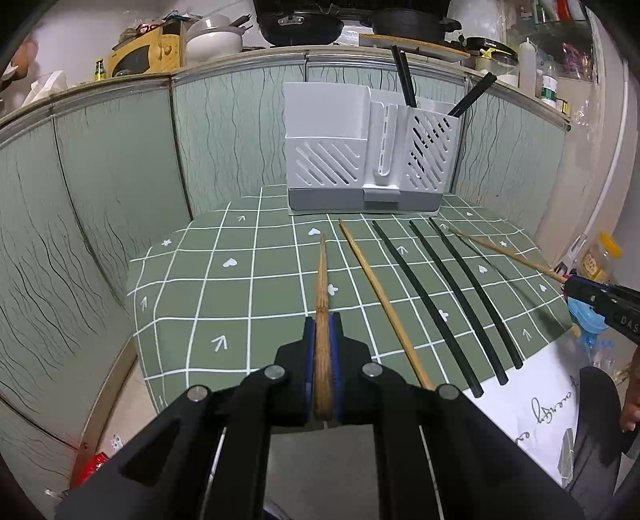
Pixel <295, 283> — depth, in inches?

9.2 in.

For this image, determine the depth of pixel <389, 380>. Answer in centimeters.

7.0 cm.

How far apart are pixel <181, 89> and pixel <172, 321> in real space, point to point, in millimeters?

Roughly 772 mm in a straight line.

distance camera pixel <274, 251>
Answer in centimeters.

27.2 cm from the camera.

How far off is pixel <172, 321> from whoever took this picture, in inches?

Its depth is about 7.4 in.

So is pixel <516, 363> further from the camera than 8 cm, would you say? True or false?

True

